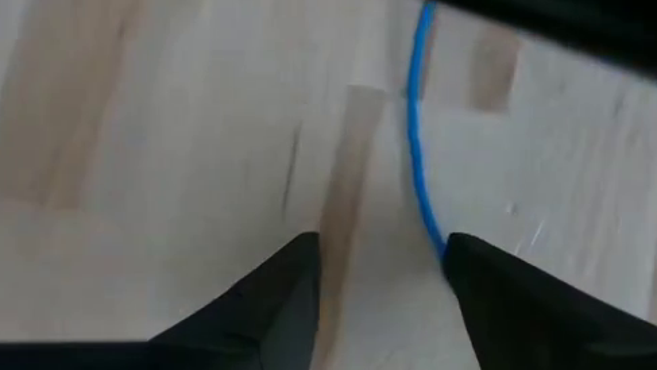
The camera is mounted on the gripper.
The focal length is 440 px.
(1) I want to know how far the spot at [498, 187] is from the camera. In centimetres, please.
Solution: 11.0 centimetres
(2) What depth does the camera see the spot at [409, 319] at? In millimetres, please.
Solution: 109 millimetres
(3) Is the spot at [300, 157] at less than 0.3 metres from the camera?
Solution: Yes
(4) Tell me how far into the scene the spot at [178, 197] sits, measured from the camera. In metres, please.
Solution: 0.114 metres
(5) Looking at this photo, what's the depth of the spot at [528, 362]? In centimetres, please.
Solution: 7.1 centimetres
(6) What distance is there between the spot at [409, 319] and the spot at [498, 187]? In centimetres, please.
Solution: 4.0 centimetres
